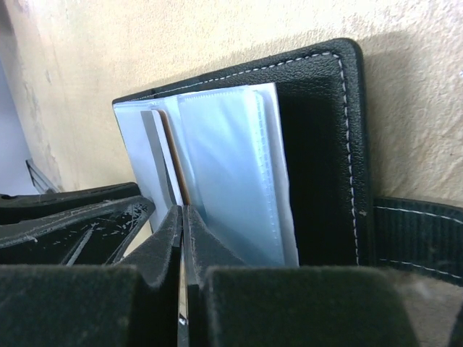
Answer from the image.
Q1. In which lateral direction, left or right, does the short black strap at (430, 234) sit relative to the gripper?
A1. right

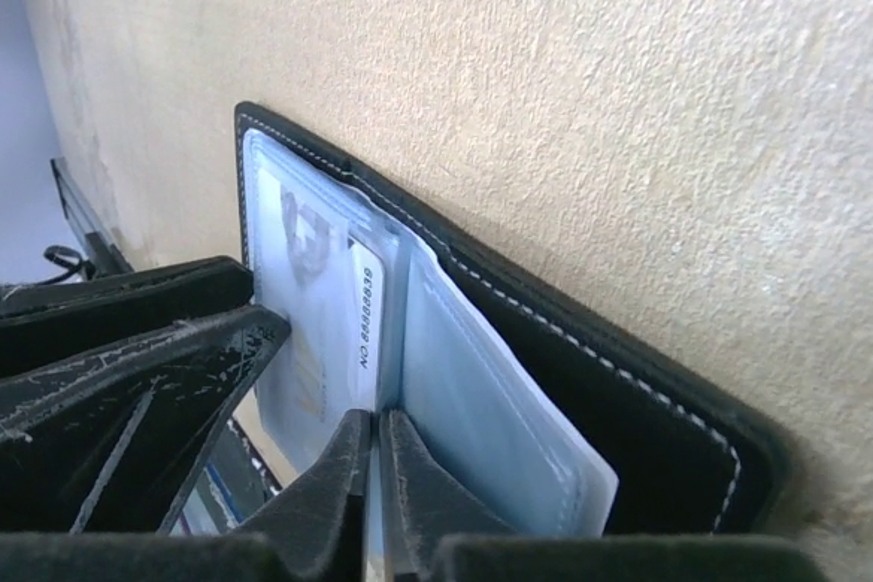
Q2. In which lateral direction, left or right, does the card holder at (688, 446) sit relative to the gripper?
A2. right

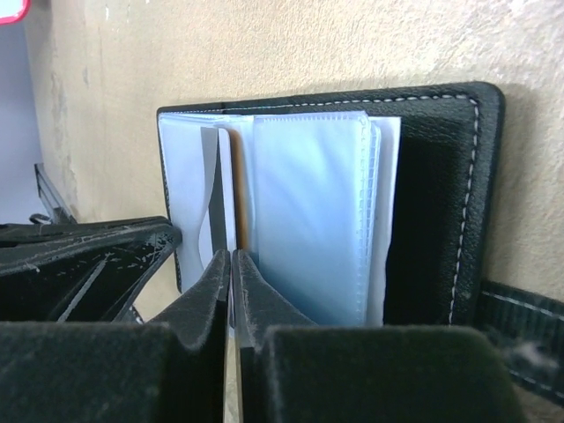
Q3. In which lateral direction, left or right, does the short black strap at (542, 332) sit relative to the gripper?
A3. right

